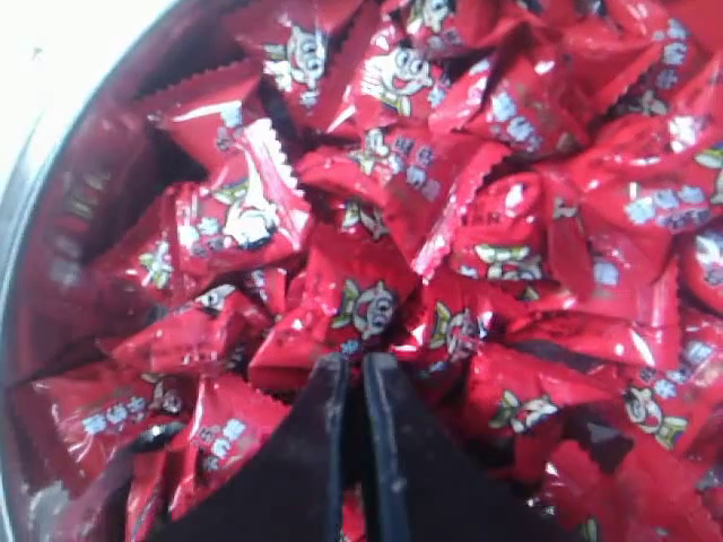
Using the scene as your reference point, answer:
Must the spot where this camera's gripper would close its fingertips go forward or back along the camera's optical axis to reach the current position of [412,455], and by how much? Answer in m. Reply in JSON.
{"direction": "back", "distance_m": 0.042}

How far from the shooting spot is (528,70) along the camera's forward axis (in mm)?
101

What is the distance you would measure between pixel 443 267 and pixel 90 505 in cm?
10.9

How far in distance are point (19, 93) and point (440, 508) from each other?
16.4cm

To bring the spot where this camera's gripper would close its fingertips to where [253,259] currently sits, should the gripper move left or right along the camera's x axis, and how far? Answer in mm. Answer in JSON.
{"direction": "left", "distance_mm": 23}

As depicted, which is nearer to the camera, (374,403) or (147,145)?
(374,403)

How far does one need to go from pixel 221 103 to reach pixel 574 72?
74 mm

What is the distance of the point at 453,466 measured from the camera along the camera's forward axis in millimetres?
76

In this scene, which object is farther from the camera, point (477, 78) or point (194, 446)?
point (194, 446)

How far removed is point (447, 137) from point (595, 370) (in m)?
0.061

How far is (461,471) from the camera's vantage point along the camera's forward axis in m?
0.074

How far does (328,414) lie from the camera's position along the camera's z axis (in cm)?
9.0

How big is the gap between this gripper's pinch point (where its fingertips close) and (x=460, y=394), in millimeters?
24

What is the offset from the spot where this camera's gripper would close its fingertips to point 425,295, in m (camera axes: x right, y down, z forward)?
(0.015, -0.022, -0.001)

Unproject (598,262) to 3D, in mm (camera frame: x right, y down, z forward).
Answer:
(48, 3, 112)

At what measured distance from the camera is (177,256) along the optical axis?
13.0 centimetres

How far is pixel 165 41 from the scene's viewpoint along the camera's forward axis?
11.8cm

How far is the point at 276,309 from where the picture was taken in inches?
5.02

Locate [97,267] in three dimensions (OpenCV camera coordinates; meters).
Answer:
(-0.064, 0.005, 0.137)

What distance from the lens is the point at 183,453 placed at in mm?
141

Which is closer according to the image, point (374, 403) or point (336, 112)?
point (374, 403)

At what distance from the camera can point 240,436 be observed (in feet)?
0.458

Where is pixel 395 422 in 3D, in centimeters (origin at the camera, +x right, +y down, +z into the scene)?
(0.6, 2.7, 8.8)

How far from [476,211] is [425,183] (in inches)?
0.45

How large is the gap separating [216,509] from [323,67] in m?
0.091
